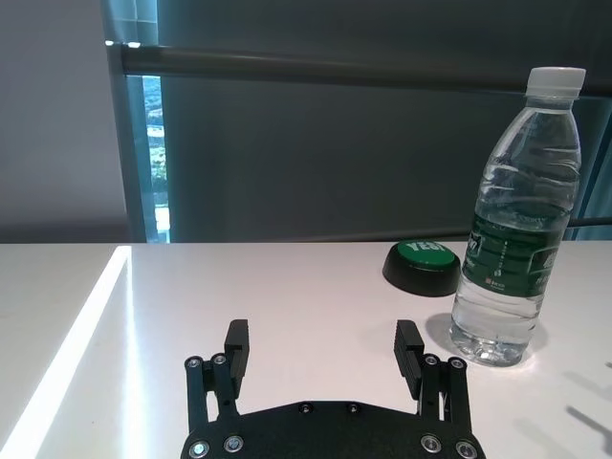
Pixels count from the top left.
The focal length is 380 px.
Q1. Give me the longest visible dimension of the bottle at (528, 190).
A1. 22.4 centimeters.

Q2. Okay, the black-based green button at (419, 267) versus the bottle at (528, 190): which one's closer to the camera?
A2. The bottle.

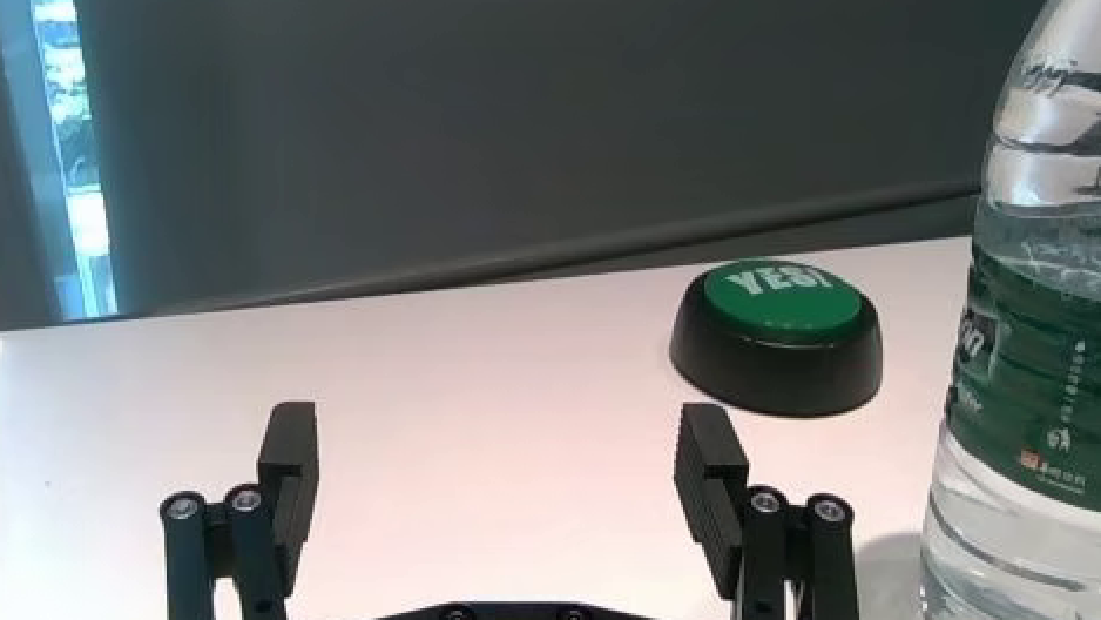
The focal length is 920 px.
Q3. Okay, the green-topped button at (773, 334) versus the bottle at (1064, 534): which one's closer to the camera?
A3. The bottle.

